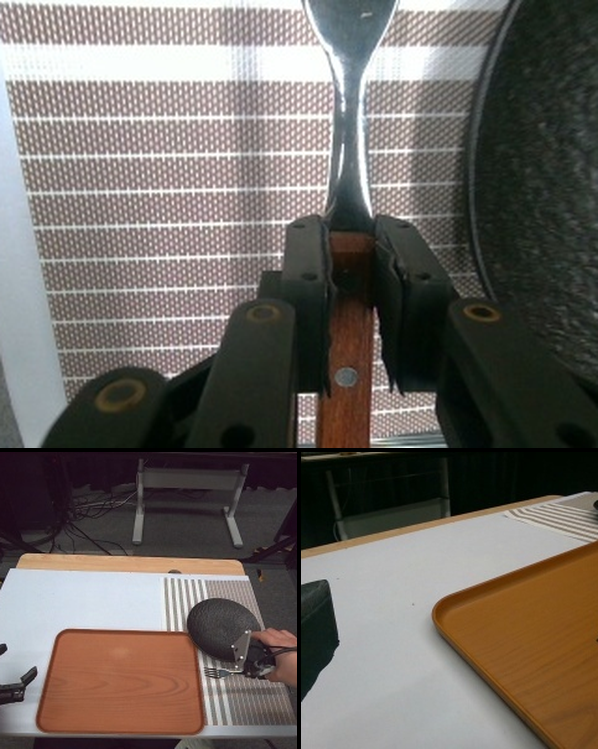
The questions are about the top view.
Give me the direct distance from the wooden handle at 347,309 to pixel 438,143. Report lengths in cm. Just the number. 8.5
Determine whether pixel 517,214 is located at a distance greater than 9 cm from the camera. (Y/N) Y.
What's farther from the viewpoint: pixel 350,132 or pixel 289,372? pixel 350,132
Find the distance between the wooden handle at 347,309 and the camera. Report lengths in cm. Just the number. 9.5
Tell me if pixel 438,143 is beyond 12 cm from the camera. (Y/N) Y.
